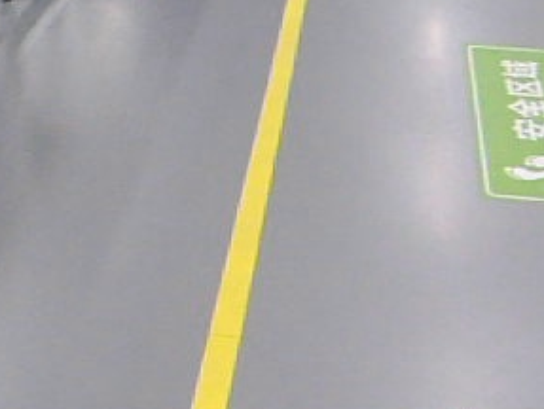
- Not the pixel distance, the real one: how far is the surface at (27, 175) from the surface at (48, 398)?
1) 0.18 meters 2) 1.28 meters 3) 0.67 meters 4) 0.35 meters
- 3) 0.67 meters
- How far does the camera sit from the surface at (201, 69)?
1) 1.40 meters 2) 2.47 meters
- 2) 2.47 meters
- The surface at (283, 93) is how far from the camera?
1) 2.38 meters 2) 4.95 meters
- 1) 2.38 meters
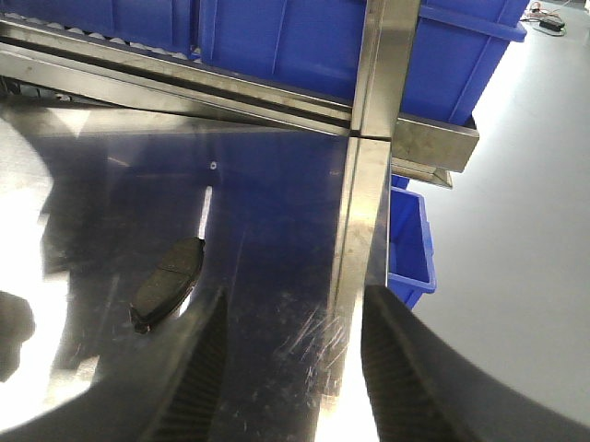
- Not the pixel distance, the real one: how far is the surface at (308, 339) from the surface at (523, 199)?
1) 0.38 meters 2) 0.82 meters 3) 1.75 meters 4) 0.18 meters
- 3) 1.75 meters
- How far does the camera sit from the surface at (174, 151)?
1) 0.61 meters 2) 0.86 meters 3) 0.43 meters
- 1) 0.61 meters
- The surface at (51, 253) is how far from the camera?
1) 0.09 meters 2) 0.45 meters 3) 0.98 meters 4) 0.21 meters
- 2) 0.45 meters
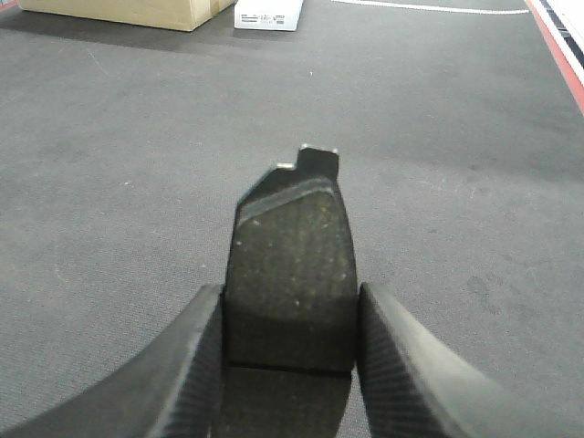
- Not the pixel distance, the real one: how far is the surface at (504, 316) from the surface at (451, 395)?
1) 0.20 meters 2) 0.40 meters 3) 0.81 meters 4) 0.10 meters
- 2) 0.40 meters
- How far does the camera sit from the surface at (187, 77)?
1) 0.83 meters 2) 0.52 meters 3) 1.31 meters 4) 2.07 meters
- 1) 0.83 meters
- The surface at (261, 380) is how far from the camera?
1) 0.24 meters 2) 1.00 meters 3) 0.50 meters 4) 0.12 meters
- 4) 0.12 meters
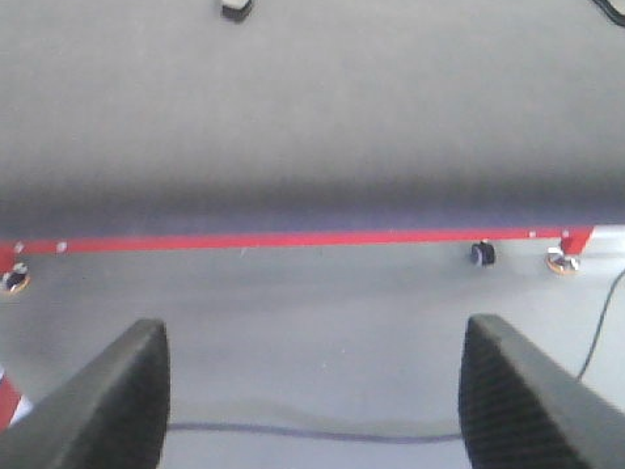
- Not the pixel distance, the real one: how far is the surface at (443, 277) from the surface at (326, 460)?
1) 0.37 meters 2) 1.10 meters 3) 0.76 meters 4) 0.53 meters
- 4) 0.53 meters
- How far does the camera sit from the surface at (443, 277)?
1) 2.18 meters 2) 3.18 meters 3) 1.03 meters 4) 1.50 meters
- 4) 1.50 meters
- The surface at (326, 460) is how far from the camera?
1) 0.39 meters 2) 1.17 meters 3) 0.68 meters 4) 0.23 meters
- 2) 1.17 meters
